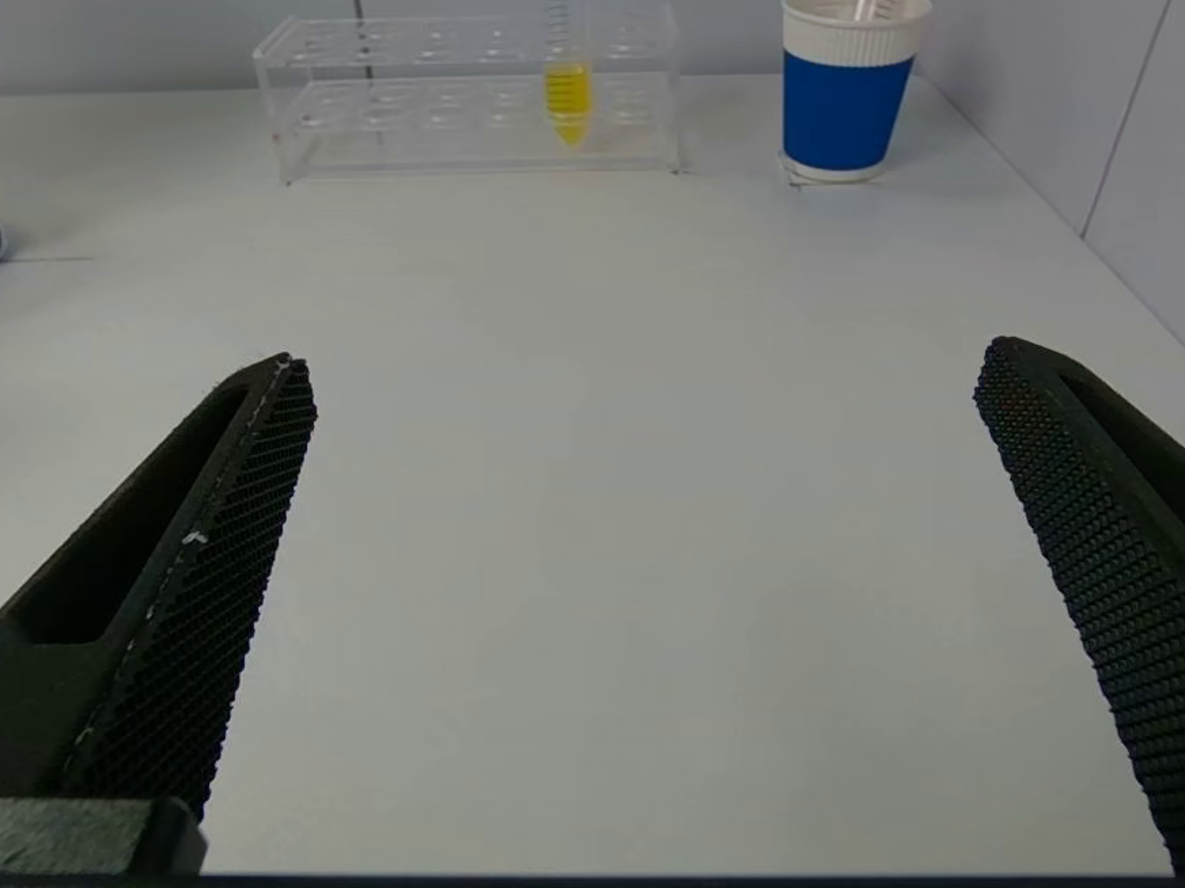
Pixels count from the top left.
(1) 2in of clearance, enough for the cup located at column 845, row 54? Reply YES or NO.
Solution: NO
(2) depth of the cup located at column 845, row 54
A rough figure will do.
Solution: 18in
